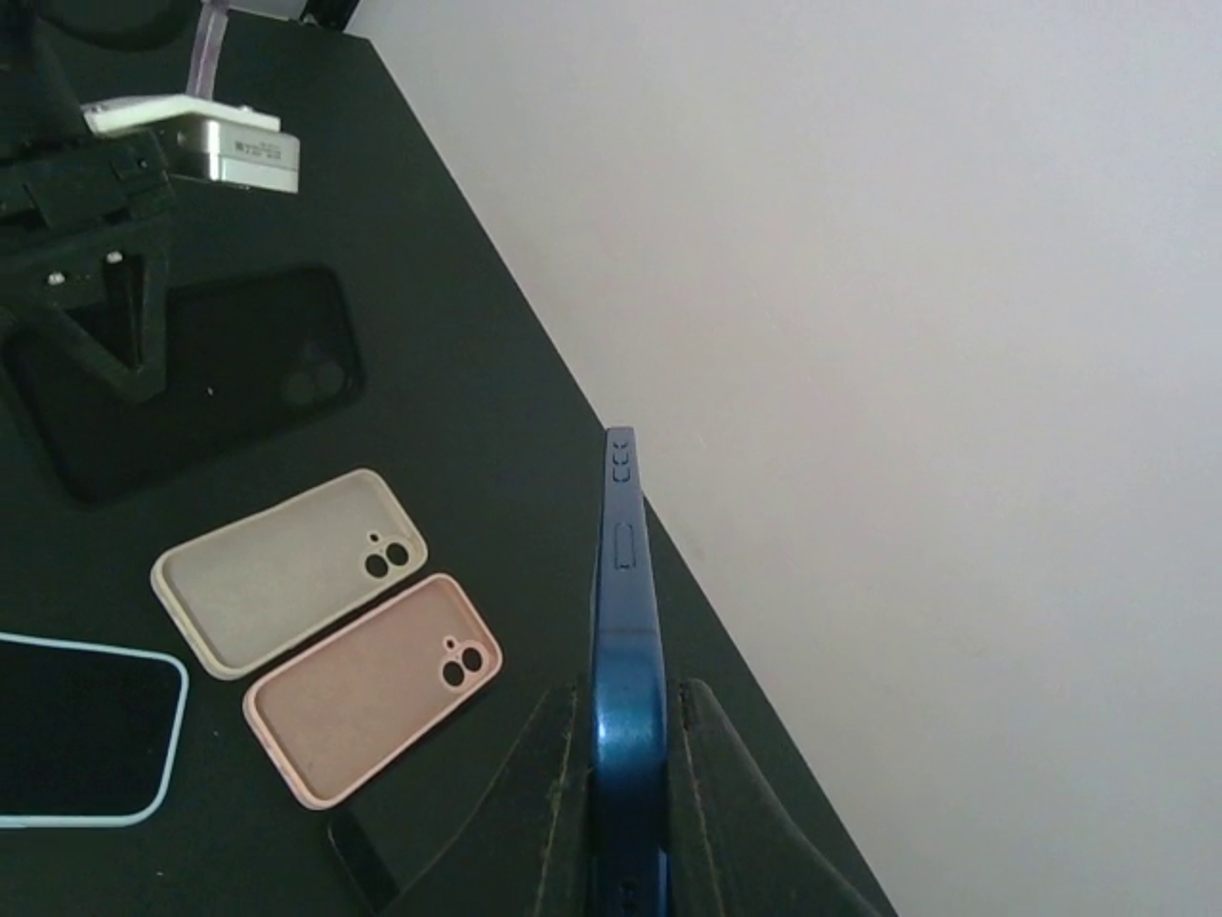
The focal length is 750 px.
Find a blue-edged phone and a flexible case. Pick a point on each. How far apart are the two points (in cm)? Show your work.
Blue-edged phone: pixel (631, 883), depth ≈ 7.8 cm
Flexible case: pixel (260, 583), depth ≈ 41.1 cm
Difference across the image ≈ 19.4 cm
Depth difference = 41.1 − 7.8 = 33.3 cm
Distance = √(difference across the image² + depth difference²) = √(19.4² + 33.3²) = 38.5 cm
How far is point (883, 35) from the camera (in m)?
0.473
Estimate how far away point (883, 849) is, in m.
0.628
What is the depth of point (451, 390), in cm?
58.3
